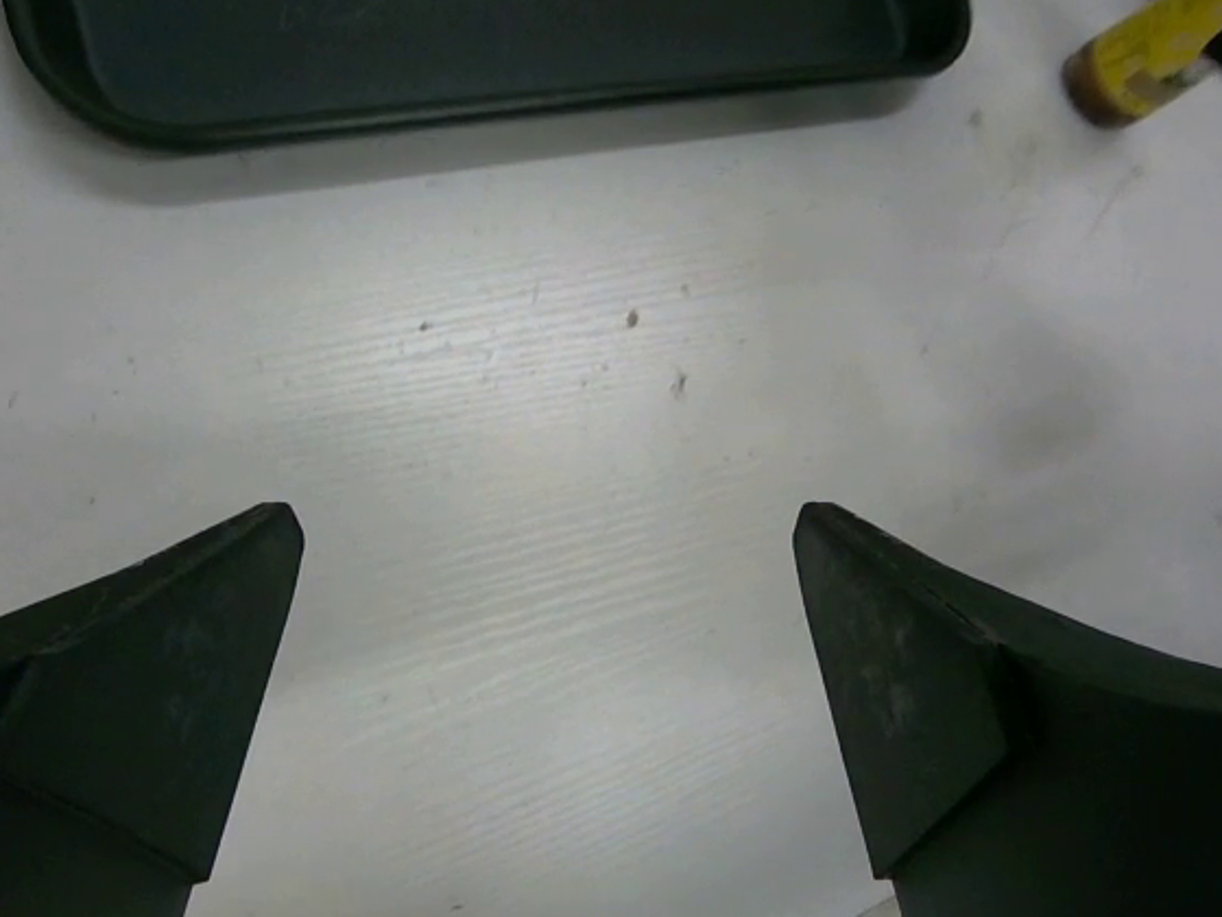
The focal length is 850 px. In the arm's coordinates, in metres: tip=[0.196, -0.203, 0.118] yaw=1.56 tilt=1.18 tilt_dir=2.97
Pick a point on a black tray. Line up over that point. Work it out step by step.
Black tray: at (186, 18)
Where the gripper would land: (418, 577)
Offset right in the picture ≈ -0.080 m
Offset up in the picture ≈ 0.163 m
Picture right, in the arm's axes = (cos(yaw), sin(yaw)) = (cos(1.56), sin(1.56)) = (0.011, 1.000)
Picture up, in the arm's axes = (-sin(yaw), cos(yaw)) = (-1.000, 0.011)
Move = offset right × picture right + offset up × picture up = -0.080 × (0.011, 1.000) + 0.163 × (-1.000, 0.011) = (-0.164, -0.078) m
New position = tip + move = (0.196, -0.203) + (-0.164, -0.078) = (0.032, -0.281) m
Length of the move = √((-0.164)² + (-0.078)²) = 0.182 m
Lined up to begin with (within 0.02 m)? 0.182 ≥ 0.02, so no
